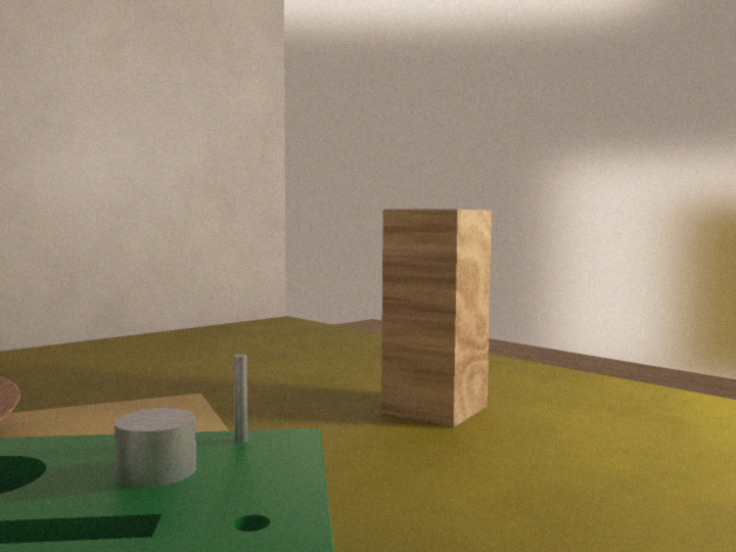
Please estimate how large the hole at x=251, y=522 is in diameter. 10 mm
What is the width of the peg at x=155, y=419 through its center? 26 mm
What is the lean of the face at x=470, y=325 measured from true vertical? 0°
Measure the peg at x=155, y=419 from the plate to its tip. 19 mm
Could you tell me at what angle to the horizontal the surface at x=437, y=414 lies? 90°
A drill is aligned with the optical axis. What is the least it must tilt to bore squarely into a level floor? 85°
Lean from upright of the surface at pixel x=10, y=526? 0°
